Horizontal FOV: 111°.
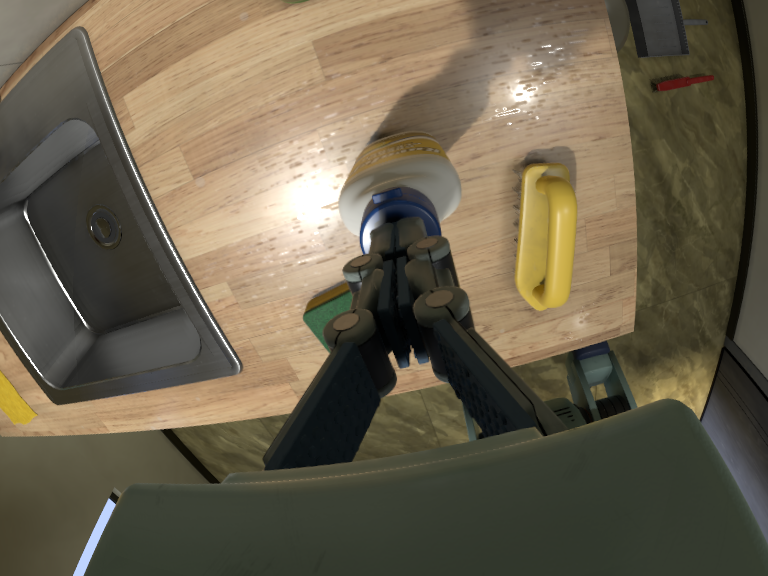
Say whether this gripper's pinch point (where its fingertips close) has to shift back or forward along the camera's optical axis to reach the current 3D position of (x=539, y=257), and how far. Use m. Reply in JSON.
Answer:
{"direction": "forward", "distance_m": 0.211}

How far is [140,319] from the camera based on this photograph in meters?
0.694

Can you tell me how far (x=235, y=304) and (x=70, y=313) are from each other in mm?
550

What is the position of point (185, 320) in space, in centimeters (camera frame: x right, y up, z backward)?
(-34.6, -5.7, -62.8)

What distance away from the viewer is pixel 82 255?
62.6 centimetres

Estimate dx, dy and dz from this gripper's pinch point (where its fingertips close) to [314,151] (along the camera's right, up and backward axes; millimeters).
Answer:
(-77, 123, -201)

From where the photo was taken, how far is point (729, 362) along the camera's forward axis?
5.107ft

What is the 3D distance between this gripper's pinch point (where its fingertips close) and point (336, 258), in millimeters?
267

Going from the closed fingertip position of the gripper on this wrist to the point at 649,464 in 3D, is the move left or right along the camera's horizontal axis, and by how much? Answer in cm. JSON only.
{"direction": "right", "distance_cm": 2.1}

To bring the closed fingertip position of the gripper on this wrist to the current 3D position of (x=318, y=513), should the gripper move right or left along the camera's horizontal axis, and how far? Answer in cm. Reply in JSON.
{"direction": "left", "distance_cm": 1.6}

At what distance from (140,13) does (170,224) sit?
9.75 inches

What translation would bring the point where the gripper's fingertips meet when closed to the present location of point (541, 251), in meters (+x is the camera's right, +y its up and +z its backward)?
(0.151, 0.025, -0.208)

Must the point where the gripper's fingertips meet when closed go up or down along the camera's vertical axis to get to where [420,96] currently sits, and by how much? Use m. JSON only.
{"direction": "up", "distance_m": 0.169}

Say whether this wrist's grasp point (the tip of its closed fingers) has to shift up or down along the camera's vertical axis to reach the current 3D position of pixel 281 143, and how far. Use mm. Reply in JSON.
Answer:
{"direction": "up", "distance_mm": 132}

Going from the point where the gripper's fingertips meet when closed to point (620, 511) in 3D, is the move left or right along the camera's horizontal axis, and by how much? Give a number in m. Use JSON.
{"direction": "right", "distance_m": 0.016}

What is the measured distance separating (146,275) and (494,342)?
609 millimetres

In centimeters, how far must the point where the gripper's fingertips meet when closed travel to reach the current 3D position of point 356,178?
9.3

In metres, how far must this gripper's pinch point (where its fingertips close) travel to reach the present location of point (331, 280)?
0.281

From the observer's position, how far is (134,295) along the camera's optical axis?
667 mm

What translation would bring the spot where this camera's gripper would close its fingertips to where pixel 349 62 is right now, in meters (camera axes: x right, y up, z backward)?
(-0.040, 0.199, -0.157)
